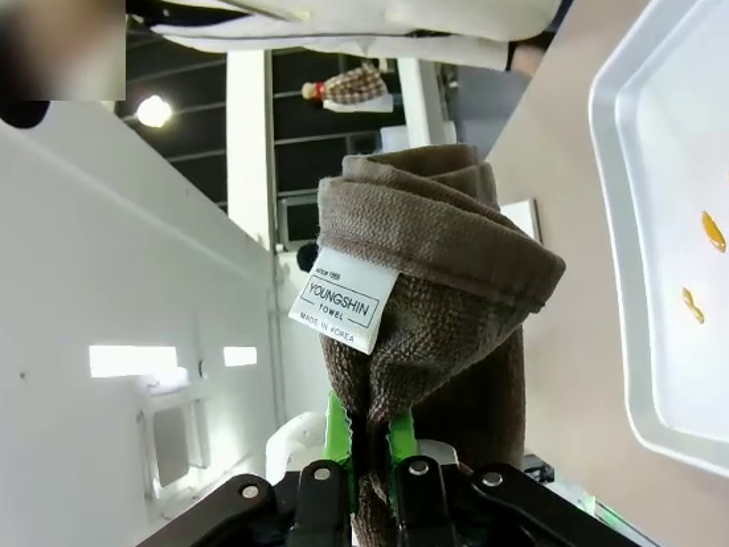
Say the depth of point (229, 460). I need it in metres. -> 3.91 m
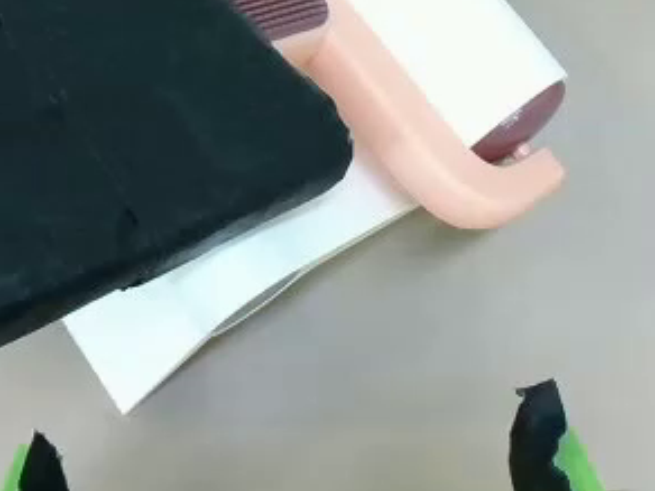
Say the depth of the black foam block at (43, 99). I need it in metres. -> 0.12 m
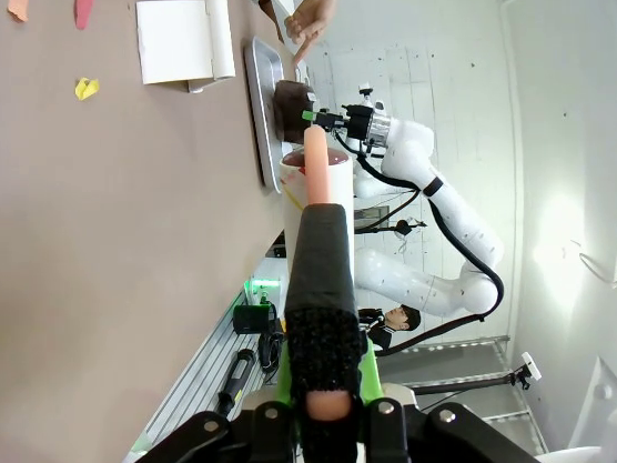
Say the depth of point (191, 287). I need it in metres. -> 0.50 m
